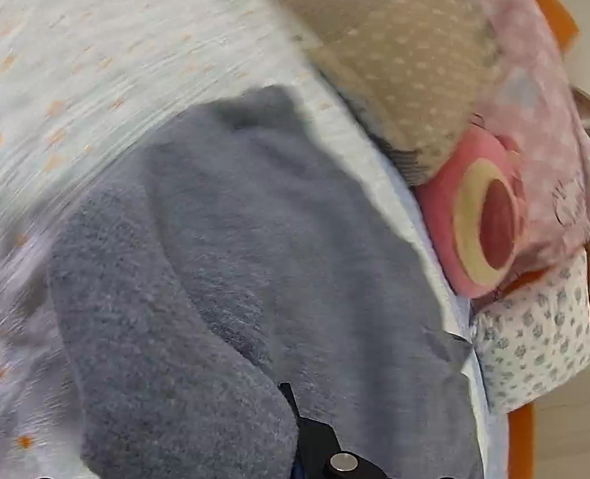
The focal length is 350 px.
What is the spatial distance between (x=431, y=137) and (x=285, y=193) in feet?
1.11

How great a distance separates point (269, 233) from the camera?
176 millimetres

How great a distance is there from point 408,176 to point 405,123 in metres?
0.10

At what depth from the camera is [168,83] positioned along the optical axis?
18.4cm

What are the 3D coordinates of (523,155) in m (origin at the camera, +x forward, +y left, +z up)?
(0.634, -0.489, 0.201)

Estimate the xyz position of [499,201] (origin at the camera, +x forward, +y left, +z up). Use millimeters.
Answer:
(536, -350, 81)

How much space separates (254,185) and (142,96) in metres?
0.08

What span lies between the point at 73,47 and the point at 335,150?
0.784 feet

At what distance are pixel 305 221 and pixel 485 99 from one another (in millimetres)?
596

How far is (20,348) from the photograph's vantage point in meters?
0.09

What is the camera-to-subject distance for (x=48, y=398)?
85mm

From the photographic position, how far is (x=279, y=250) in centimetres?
17.6

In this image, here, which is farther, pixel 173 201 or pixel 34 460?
pixel 173 201

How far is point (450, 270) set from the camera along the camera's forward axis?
1.944ft

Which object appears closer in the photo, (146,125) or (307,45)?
(146,125)

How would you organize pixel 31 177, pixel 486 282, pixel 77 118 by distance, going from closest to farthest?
pixel 31 177 → pixel 77 118 → pixel 486 282

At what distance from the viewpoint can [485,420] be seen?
2.406ft

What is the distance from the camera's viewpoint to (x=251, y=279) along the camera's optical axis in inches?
5.95

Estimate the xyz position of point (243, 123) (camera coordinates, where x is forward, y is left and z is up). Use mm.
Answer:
(208, 29, 72)

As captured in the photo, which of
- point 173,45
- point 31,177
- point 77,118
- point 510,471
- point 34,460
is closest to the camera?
point 34,460

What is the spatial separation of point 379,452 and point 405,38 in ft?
1.38

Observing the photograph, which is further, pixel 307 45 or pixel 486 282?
pixel 486 282

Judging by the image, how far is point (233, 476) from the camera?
61 mm
